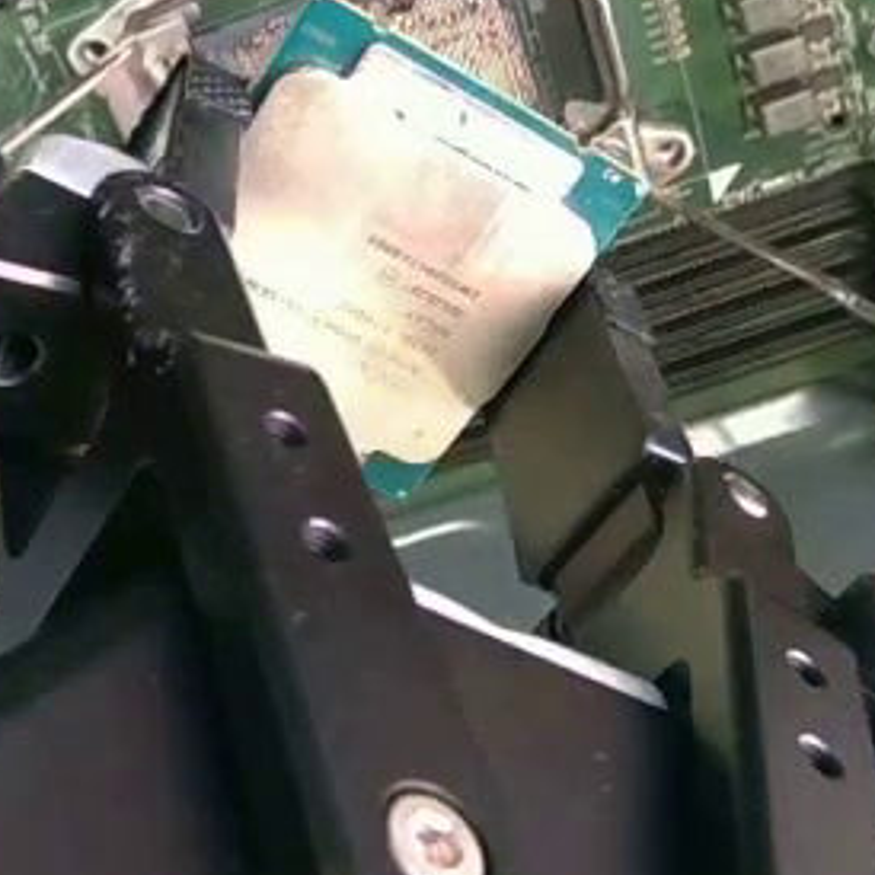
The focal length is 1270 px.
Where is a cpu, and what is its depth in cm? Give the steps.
Position in the image: (407, 263)
Opposite edges: (243, 129), (529, 349)
Size in the image = √((529 − 243)² + (349 − 129)²) = 361 px
Real size ≈ 4.3 cm
Depth = focal length × real size ÷ size in the image = 1270 × 4.3 ÷ 361 = 15.1 cm
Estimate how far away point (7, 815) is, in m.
0.06
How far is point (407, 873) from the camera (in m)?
0.06
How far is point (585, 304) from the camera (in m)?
0.15
